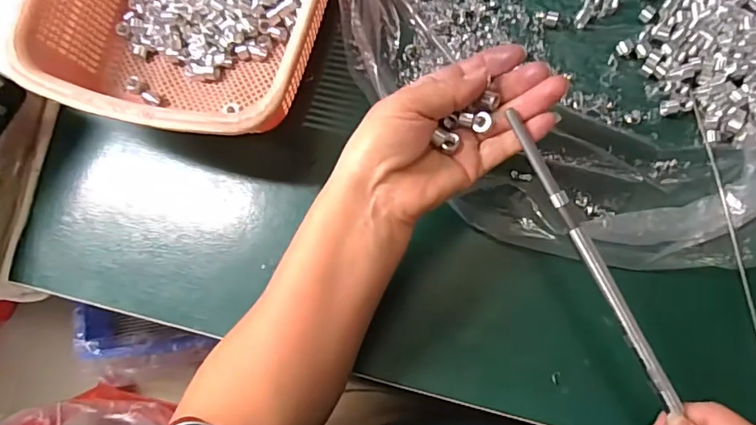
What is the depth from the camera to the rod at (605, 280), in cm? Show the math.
Edge pixels: (507, 110), (679, 414)
Real size parallel to the image plane ~ 22.0 cm
Apparent size = sqrt((679 - 507)**2 + (414 - 110)**2) = 349 px
Focal length ~ 500 px
Distance from the camera = focal length * real size / apparent size = 500 * 22.0 / 349 = 31.5 cm
